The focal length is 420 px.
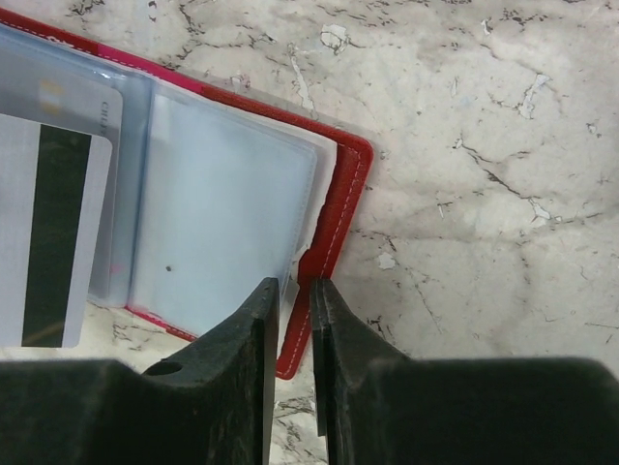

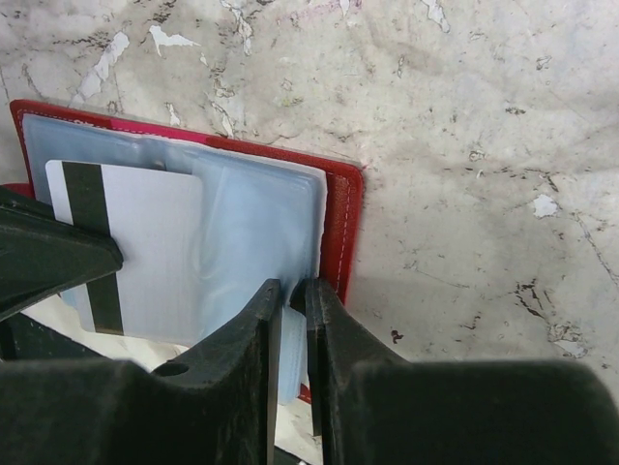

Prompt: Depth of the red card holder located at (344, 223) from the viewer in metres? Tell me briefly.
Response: Depth: 0.138 meters.

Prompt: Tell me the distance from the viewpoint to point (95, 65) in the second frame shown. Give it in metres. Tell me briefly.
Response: Approximately 0.161 meters.

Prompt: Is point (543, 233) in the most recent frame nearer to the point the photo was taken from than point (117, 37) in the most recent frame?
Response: yes

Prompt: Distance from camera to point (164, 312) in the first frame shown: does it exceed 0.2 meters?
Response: no

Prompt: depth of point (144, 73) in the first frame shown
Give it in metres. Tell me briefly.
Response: The depth is 0.141 meters.

